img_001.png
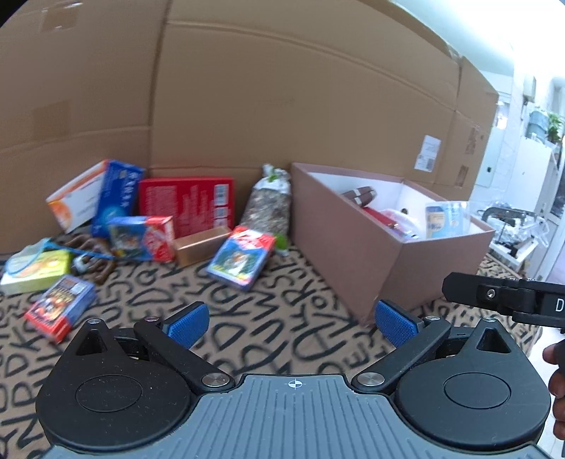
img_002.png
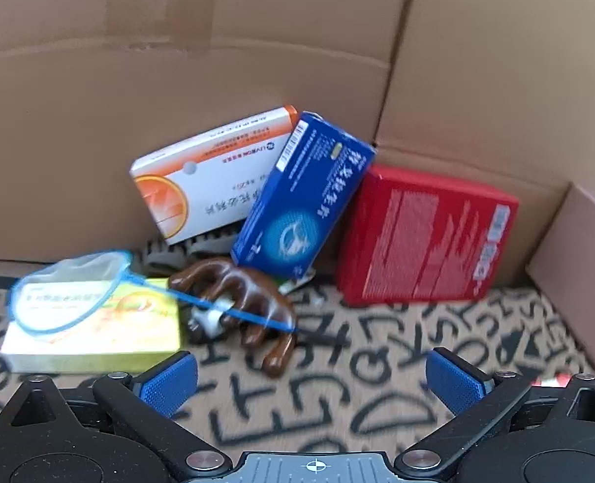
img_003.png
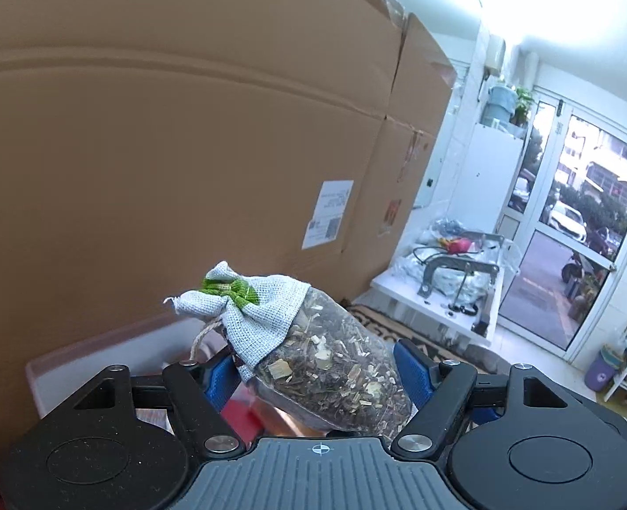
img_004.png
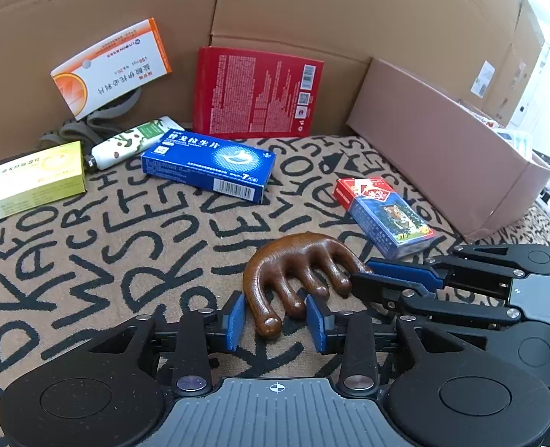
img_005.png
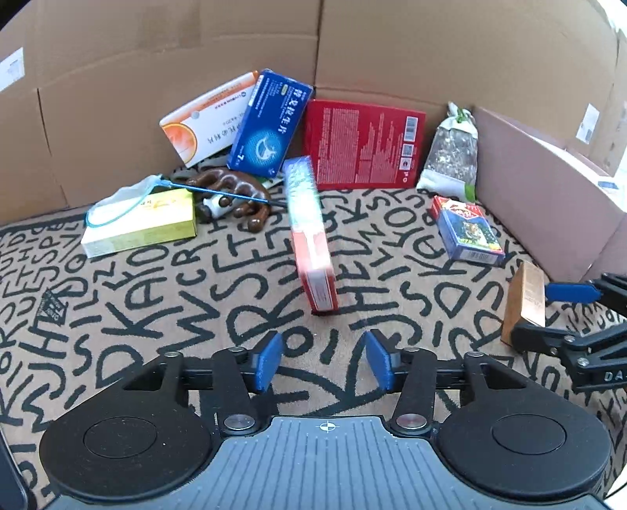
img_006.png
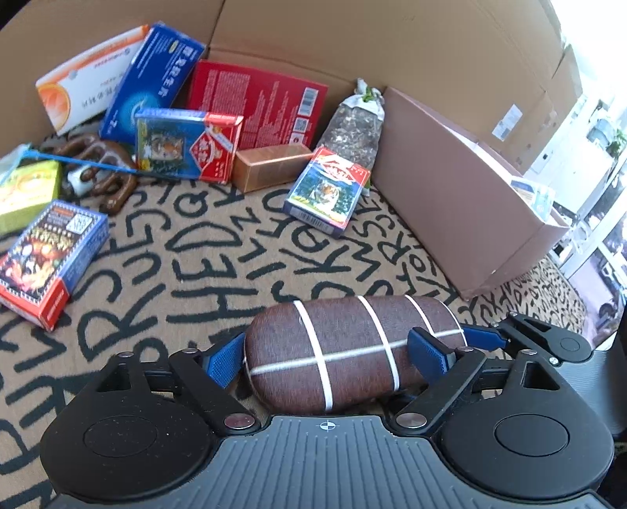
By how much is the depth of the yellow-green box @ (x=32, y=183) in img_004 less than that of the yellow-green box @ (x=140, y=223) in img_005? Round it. 0.06 metres
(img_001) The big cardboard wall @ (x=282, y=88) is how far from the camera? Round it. about 0.35 metres
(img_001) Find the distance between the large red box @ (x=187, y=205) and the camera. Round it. about 0.34 metres
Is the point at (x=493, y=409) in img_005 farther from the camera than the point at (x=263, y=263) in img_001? no
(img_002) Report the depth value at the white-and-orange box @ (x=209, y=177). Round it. about 0.23 metres
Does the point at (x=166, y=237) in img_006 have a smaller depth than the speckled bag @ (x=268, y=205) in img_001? yes
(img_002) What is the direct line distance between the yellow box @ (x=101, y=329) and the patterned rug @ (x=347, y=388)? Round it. about 0.16 metres
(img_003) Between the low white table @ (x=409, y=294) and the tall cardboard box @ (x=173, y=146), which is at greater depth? the low white table
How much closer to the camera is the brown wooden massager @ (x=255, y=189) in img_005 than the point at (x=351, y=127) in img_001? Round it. 0.16 metres
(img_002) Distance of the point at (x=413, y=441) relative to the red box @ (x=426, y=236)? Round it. about 0.14 metres
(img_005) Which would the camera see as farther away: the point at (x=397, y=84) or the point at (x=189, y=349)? the point at (x=397, y=84)
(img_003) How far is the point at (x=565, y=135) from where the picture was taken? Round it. about 1.62 metres
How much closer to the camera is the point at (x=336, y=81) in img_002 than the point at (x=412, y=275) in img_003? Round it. 0.52 metres
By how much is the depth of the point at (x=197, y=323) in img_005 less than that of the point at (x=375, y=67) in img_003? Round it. 0.17 metres
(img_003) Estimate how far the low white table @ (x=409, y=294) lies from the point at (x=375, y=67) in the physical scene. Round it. about 0.48 metres
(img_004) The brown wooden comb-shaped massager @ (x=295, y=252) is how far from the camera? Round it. about 0.18 metres
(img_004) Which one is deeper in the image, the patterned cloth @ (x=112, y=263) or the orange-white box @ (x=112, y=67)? the orange-white box
